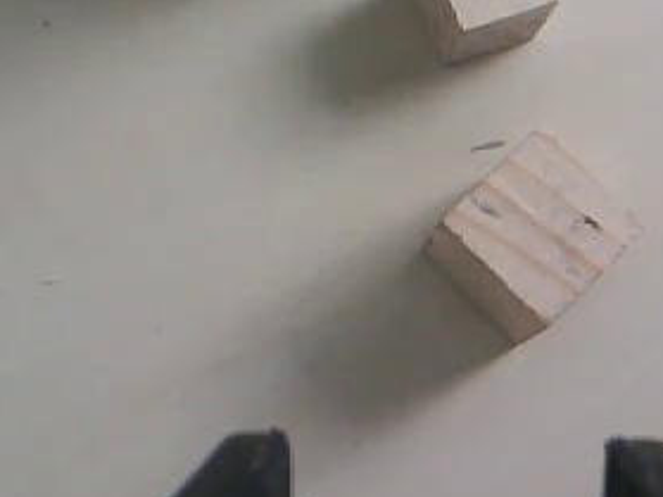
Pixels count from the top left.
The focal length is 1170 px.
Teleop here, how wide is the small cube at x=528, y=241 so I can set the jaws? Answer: That'd be about 6.1 cm.
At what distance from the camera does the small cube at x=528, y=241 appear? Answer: The camera is 38.1 cm from the small cube at x=528, y=241.
